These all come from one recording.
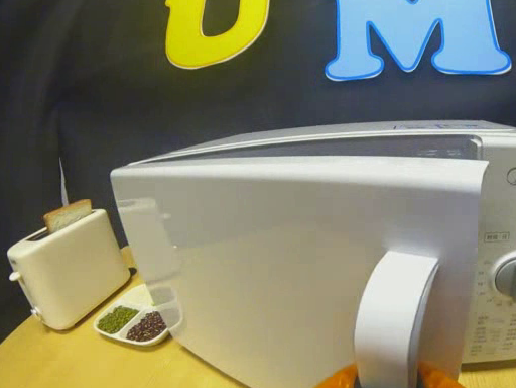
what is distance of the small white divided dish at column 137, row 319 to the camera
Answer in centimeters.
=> 45.1 centimetres
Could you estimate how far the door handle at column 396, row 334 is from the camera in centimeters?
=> 8.7 centimetres
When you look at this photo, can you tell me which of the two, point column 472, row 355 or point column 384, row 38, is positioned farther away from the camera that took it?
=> Point column 384, row 38
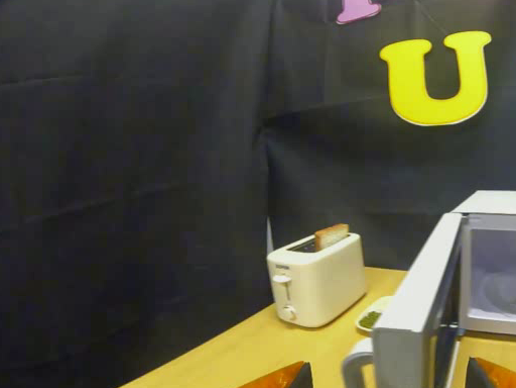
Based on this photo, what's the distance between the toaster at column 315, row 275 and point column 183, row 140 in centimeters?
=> 60.6 centimetres
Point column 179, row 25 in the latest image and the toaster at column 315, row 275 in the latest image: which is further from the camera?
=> Point column 179, row 25 in the latest image
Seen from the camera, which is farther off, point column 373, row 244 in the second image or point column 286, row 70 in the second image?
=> Point column 286, row 70 in the second image
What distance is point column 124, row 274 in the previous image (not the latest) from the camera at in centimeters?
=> 60.9 centimetres
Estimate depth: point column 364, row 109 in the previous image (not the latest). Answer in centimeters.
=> 58.7 centimetres
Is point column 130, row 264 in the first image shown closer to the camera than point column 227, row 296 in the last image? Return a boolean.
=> True
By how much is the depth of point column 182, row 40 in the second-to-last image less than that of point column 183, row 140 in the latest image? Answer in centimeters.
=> 24.2 centimetres
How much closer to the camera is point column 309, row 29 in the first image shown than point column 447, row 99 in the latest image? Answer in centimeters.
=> 13.9 centimetres
